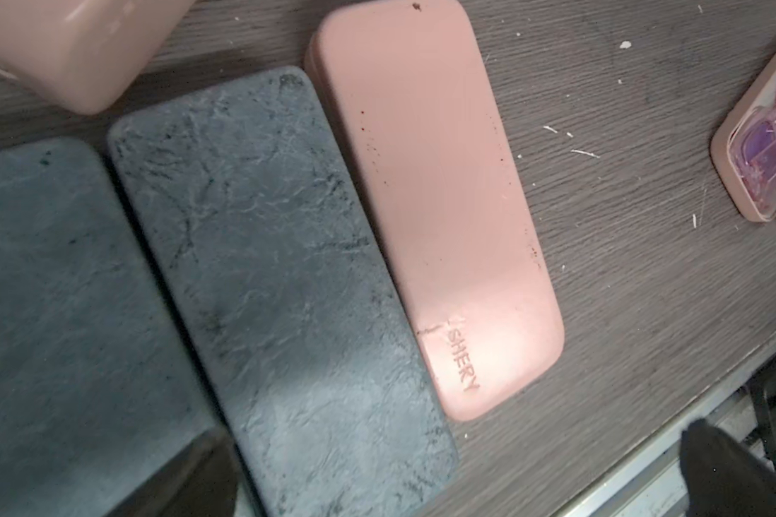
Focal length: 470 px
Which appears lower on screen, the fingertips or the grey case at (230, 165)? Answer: the fingertips
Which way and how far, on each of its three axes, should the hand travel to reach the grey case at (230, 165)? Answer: left by 2.8 inches, up by 1.0 inches, forward by 3.1 inches
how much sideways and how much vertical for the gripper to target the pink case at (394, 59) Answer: left by 0.8 inches, up by 1.9 inches
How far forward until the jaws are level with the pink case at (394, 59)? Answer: about 4.9 inches
